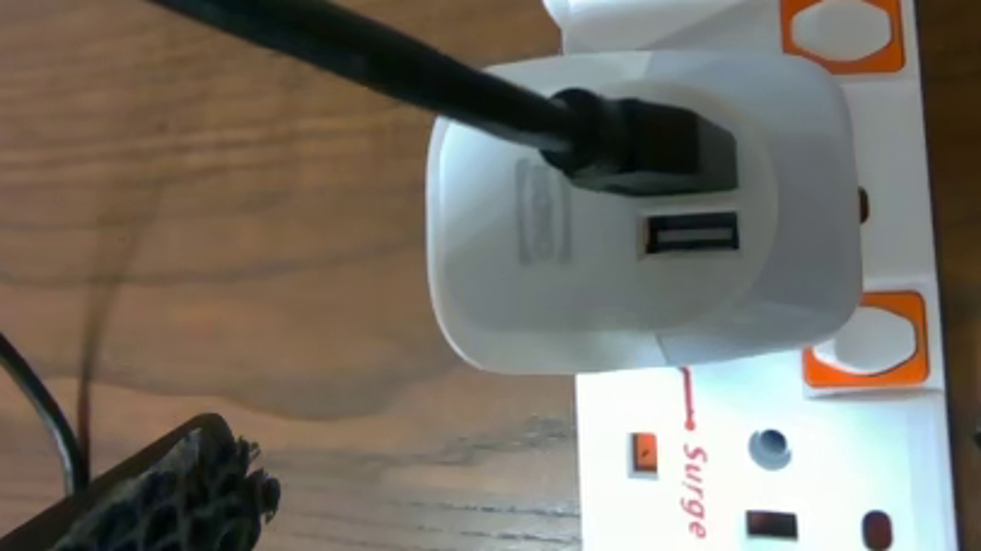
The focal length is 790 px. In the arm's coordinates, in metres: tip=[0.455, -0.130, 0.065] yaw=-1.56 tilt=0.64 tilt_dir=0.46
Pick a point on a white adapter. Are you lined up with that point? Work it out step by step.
White adapter: pixel (636, 211)
Where the gripper would land, going straight down: (678, 398)
Gap right in the image ≈ 0.001 m
Gap up in the image ≈ 0.031 m
Image right, in the arm's axes = (cos(yaw), sin(yaw)) = (cos(-1.56), sin(-1.56)) = (0.011, -1.000)
Image up, in the arm's axes = (-sin(yaw), cos(yaw)) = (1.000, 0.011)
Move = gap right × image right + gap up × image up = 0.001 × (0.011, -1.000) + 0.031 × (1.000, 0.011) = (0.031, -0.001) m
Target = tip + move = (0.455, -0.130) + (0.031, -0.001) = (0.486, -0.131) m
Distance to move = √(0.031² + (-0.001)²) = 0.031 m
Lined up (within 0.02 m)? 0.031 ≥ 0.02, so no
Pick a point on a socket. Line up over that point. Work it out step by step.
Socket: pixel (796, 489)
Where the gripper would land, going straight down: (678, 398)
Gap right in the image ≈ 0.021 m
Gap up in the image ≈ -0.015 m
Image right, in the arm's axes = (cos(yaw), sin(yaw)) = (cos(-1.56), sin(-1.56)) = (0.011, -1.000)
Image up, in the arm's axes = (-sin(yaw), cos(yaw)) = (1.000, 0.011)
Move = gap right × image right + gap up × image up = 0.021 × (0.011, -1.000) + (-0.015) × (1.000, 0.011) = (-0.015, -0.021) m
Target = tip + move = (0.455, -0.130) + (-0.015, -0.021) = (0.440, -0.151) m
Distance to move = √((-0.015)² + (-0.021)²) = 0.026 m
Lined up already (within 0.02 m)? 0.026 ≥ 0.02, so no
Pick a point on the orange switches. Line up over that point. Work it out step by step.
Orange switches: pixel (842, 25)
Where the gripper would land, going straight down: (678, 398)
Gap right in the image ≈ 0.031 m
Gap up in the image ≈ 0.067 m
Image right, in the arm's axes = (cos(yaw), sin(yaw)) = (cos(-1.56), sin(-1.56)) = (0.011, -1.000)
Image up, in the arm's axes = (-sin(yaw), cos(yaw)) = (1.000, 0.011)
Move = gap right × image right + gap up × image up = 0.031 × (0.011, -1.000) + 0.067 × (1.000, 0.011) = (0.067, -0.030) m
Target = tip + move = (0.455, -0.130) + (0.067, -0.030) = (0.522, -0.160) m
Distance to move = √(0.067² + (-0.030)²) = 0.073 m
Lined up already (within 0.02 m)? 0.073 ≥ 0.02, so no
